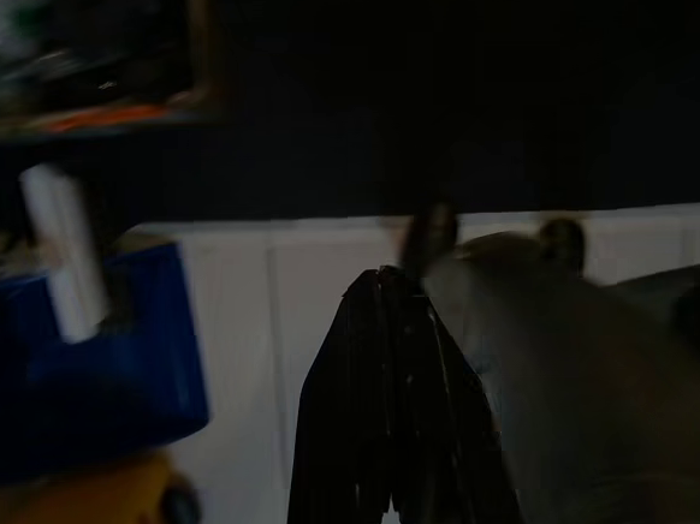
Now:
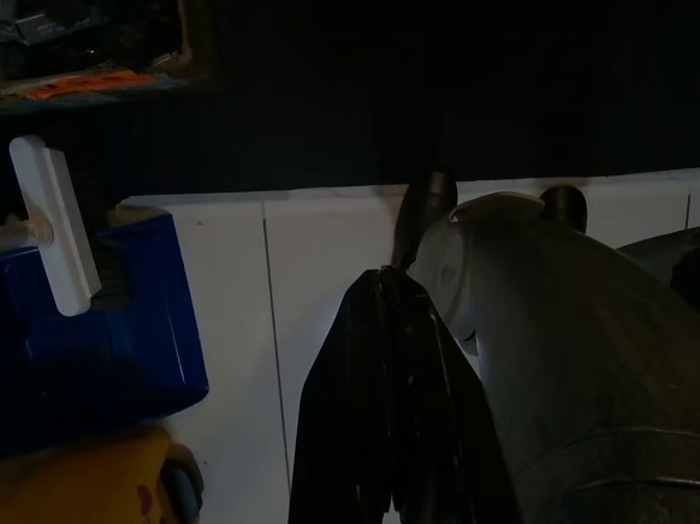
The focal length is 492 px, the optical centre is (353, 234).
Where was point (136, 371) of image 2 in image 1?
[138, 398]
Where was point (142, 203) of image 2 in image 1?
[151, 231]
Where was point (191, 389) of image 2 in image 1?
[192, 418]
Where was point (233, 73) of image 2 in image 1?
[243, 107]
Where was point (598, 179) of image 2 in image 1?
[598, 213]
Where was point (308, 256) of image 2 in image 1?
[312, 285]
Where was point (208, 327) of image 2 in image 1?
[212, 354]
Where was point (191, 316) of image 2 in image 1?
[195, 343]
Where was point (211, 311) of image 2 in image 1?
[215, 339]
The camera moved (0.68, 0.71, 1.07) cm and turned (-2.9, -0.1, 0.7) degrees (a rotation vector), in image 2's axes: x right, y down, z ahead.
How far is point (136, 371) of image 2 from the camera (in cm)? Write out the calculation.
In image 1: (138, 398)
Lens distortion: small
Without the rotation = (138, 398) rotated by (2.9, 0.1, -0.7) degrees = (144, 373)
Shift in x = 144 − 136 = 8 px, too small to triangulate
Estimated depth ≈ 69.9 cm
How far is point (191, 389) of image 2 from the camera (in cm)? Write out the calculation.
In image 1: (192, 418)
Lens distortion: small
Without the rotation = (192, 418) rotated by (2.9, 0.1, -0.7) degrees = (198, 392)
Shift in x = 198 − 191 = 7 px, too small to triangulate
Estimated depth ≈ 70.9 cm
